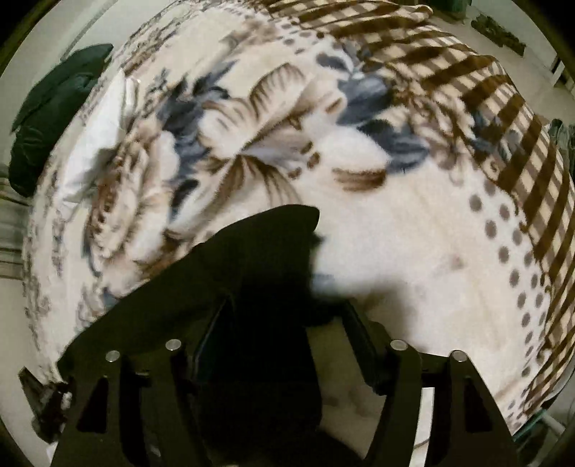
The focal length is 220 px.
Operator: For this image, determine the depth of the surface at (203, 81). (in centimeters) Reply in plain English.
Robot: About 20.0 centimetres from the camera.
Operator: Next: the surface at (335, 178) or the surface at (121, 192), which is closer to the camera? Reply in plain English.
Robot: Looks like the surface at (335, 178).
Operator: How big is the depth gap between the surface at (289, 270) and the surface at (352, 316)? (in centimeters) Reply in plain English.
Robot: 4.2 centimetres, approximately.
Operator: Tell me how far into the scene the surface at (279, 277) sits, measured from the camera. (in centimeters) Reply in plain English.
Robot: Depth: 13.9 centimetres.
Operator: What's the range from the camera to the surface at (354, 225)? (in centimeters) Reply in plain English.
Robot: Roughly 14.3 centimetres from the viewpoint.
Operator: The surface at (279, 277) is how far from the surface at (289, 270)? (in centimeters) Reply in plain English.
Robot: 0.8 centimetres or so.
